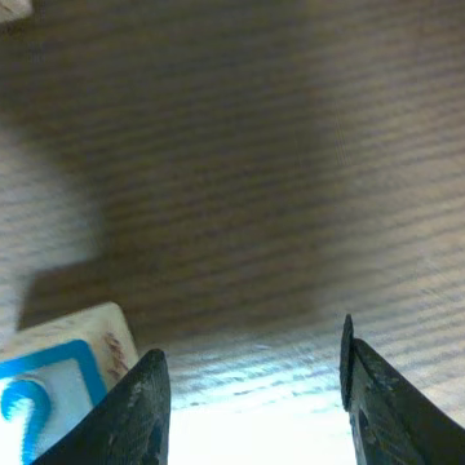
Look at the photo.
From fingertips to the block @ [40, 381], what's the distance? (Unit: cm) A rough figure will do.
4 cm.
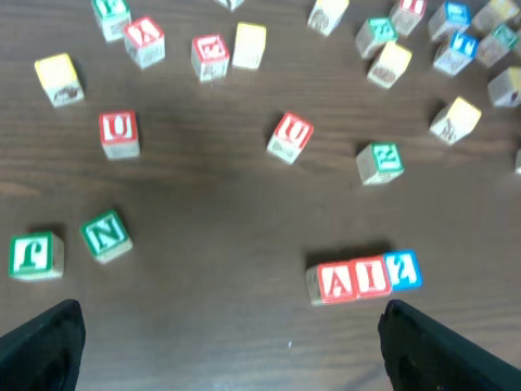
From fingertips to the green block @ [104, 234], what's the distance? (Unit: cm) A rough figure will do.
20 cm.
